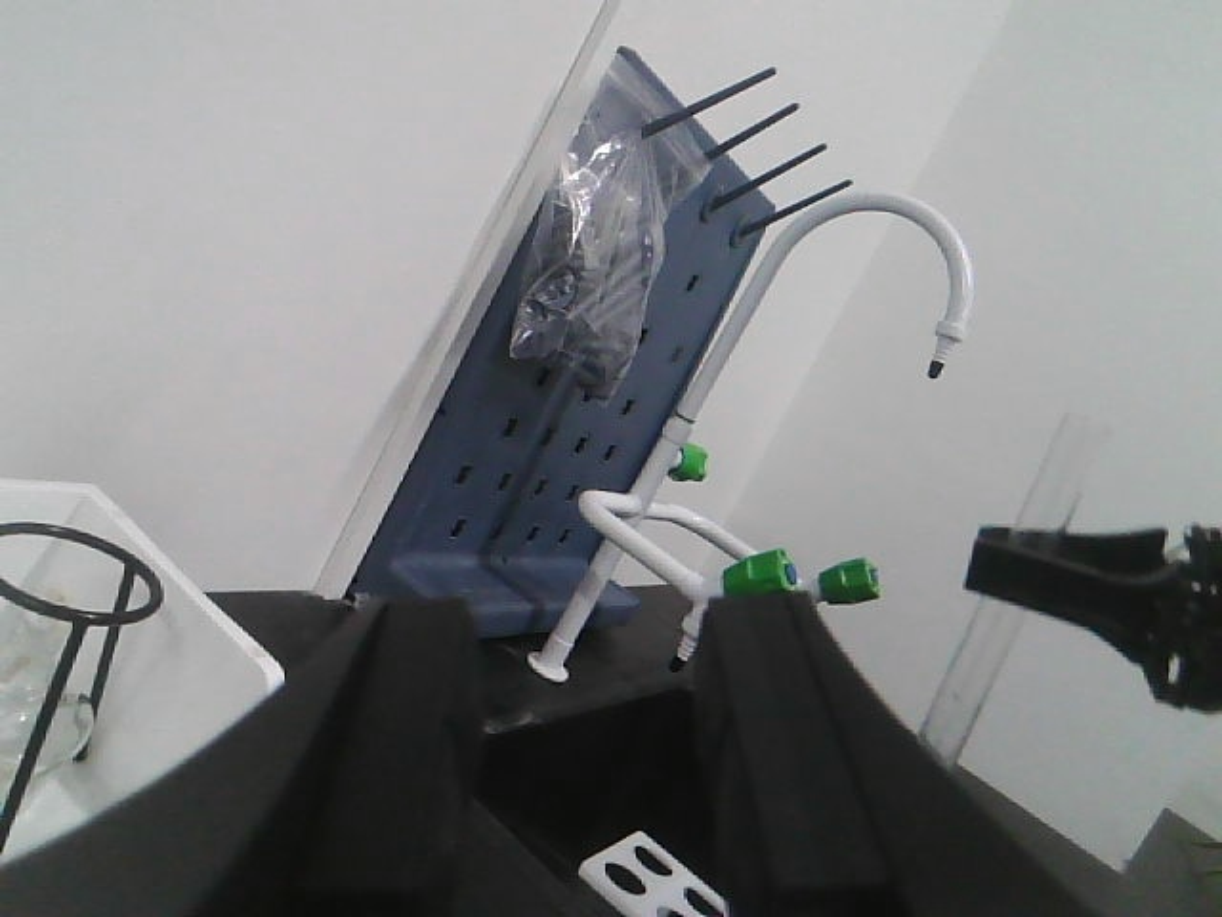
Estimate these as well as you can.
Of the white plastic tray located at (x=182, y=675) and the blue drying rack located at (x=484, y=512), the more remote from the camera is the blue drying rack.
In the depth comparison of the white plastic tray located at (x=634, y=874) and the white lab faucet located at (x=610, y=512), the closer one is the white plastic tray.
